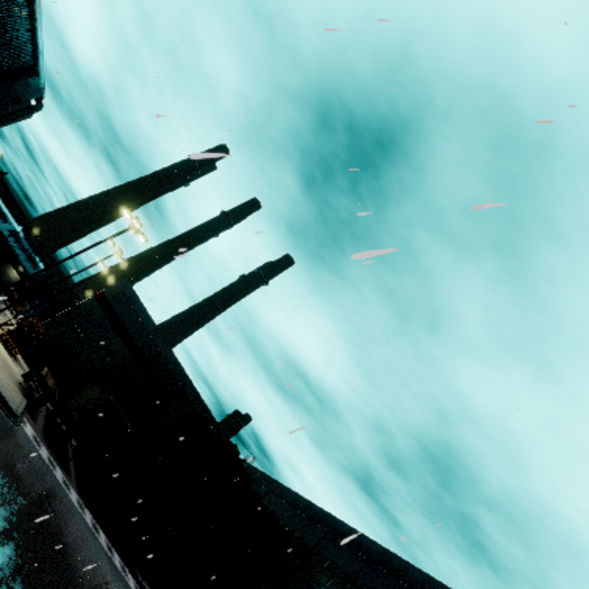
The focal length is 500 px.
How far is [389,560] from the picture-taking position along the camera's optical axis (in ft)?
97.2

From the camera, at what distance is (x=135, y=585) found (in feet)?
101

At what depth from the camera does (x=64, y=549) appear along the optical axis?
19.7m

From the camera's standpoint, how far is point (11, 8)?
7.36m

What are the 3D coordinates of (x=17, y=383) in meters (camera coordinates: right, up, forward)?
(-16.69, -5.05, 34.26)

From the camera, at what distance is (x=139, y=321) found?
53.3 meters

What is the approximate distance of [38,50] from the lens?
27.2ft

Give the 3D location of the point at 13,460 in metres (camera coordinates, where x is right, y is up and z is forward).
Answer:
(-10.01, -5.76, 20.63)

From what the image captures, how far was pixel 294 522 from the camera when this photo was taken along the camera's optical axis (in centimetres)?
3924

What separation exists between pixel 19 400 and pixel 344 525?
68.9 feet

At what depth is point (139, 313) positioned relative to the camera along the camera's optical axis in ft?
174

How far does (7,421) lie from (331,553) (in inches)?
807

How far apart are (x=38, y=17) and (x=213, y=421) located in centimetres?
5085

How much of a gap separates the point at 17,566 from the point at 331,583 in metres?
22.3

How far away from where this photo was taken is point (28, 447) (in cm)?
2556

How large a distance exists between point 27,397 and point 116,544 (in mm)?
10324

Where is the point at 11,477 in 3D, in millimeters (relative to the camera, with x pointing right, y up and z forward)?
(-9100, -5776, 18738)
